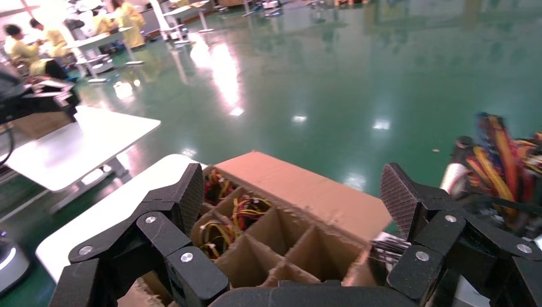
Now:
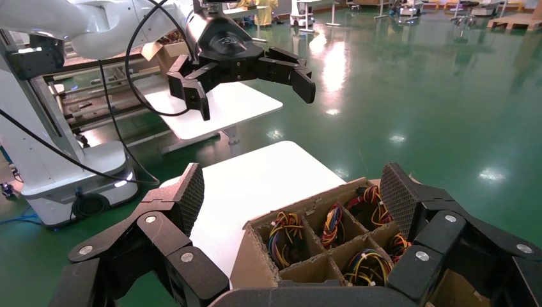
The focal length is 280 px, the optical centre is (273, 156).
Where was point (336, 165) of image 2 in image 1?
hidden
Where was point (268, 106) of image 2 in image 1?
[145, 128]
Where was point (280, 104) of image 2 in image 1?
[158, 122]
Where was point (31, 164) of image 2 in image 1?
out of view
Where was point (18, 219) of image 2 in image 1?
out of view
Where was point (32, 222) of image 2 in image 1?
out of view
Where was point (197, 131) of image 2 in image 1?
[72, 175]
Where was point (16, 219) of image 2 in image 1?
out of view
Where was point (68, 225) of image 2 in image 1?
out of view
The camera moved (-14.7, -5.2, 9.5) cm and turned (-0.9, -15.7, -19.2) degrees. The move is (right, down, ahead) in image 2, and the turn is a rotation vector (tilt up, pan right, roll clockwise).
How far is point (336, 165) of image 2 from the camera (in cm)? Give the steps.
Same point in image 1: hidden, so can't triangulate
Estimated depth ≈ 212.7 cm
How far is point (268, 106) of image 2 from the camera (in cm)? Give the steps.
Same point in image 1: (145, 128)
Lens distortion: small
Corrected for the turn = (145, 128) rotated by (0.9, 15.7, 19.2) degrees = (243, 100)
Shift in x = 243 - 268 = -25 px
Pixels from centre = 243 - 273 = -30 px
Depth = (focal length · move right - pixels from centre · move ahead) / shift = (280 · (-14.7) - (-30) · 9.5) / (-25) = (-4116 - (-285)) / (-25) = -3831 / (-25) = 153.2 cm
